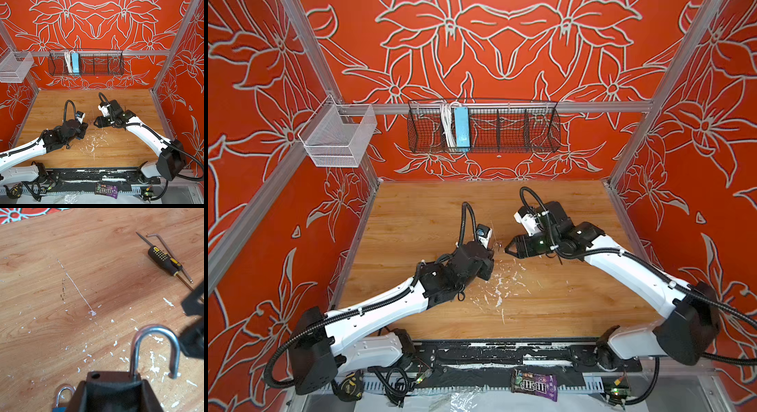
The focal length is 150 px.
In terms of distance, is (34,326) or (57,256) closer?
(34,326)

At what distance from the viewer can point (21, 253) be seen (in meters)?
0.409

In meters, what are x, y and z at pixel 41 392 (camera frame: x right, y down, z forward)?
(-0.098, 0.127, 0.271)

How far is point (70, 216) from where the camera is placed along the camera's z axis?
1.583 feet

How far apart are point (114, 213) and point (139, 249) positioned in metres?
0.170

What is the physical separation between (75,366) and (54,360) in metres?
0.040

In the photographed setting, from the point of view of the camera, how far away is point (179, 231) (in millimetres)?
463

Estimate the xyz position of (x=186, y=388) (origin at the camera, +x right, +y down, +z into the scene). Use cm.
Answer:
(15.0, 13.0, 27.2)

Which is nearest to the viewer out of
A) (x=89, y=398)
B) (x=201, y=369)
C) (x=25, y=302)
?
(x=89, y=398)

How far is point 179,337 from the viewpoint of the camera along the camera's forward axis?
0.102 metres

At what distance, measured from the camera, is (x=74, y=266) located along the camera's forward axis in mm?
392

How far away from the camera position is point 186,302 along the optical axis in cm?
14.7

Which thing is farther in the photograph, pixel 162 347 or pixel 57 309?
pixel 57 309

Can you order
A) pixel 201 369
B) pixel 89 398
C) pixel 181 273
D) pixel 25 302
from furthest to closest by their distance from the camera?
pixel 181 273 > pixel 25 302 > pixel 201 369 > pixel 89 398

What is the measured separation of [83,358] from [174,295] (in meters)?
0.244

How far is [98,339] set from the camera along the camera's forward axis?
1.018 ft

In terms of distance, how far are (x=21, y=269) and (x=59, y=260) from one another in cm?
9.1

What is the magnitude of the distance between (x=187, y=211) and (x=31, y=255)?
54.0cm

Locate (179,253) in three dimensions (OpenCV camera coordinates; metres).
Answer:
(0.223, -0.151, 0.418)

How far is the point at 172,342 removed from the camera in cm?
8.7

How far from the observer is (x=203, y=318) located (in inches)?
3.47

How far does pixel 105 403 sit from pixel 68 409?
0.020 m

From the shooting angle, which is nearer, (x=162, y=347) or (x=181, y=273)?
(x=162, y=347)
